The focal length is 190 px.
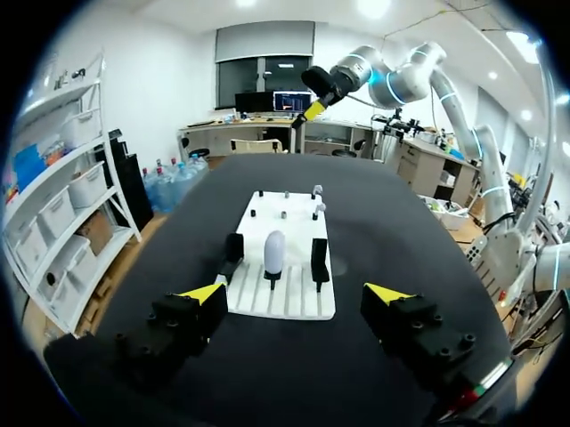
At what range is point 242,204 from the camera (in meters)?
0.41

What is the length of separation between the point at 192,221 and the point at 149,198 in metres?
1.71

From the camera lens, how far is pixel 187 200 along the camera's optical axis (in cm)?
41.9

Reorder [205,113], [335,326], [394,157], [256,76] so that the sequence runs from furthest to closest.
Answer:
[205,113], [256,76], [394,157], [335,326]

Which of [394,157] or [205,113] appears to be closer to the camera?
[394,157]

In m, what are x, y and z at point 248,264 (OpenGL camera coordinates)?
(-0.066, -0.069, -0.262)

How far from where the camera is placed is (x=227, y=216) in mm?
367

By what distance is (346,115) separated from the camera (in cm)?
250.1

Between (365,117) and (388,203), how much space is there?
2.68 m

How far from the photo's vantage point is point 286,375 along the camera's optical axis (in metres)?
0.14

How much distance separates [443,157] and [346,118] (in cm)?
161.5

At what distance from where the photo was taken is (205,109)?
2.47 m

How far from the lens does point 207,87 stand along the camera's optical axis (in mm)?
2278

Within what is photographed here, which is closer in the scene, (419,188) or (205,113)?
(419,188)

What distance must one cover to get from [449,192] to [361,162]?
189.9cm

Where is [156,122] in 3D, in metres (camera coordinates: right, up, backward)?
(-1.670, 1.157, -1.604)

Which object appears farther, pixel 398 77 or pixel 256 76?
pixel 256 76

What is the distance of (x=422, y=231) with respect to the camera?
0.35 meters

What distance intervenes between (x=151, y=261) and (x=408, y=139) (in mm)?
2314

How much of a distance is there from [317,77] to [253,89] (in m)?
2.81

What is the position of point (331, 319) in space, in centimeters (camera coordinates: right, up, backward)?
(4.6, -12.4, -19.9)

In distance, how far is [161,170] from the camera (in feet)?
4.85

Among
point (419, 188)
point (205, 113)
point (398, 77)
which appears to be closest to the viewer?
point (398, 77)
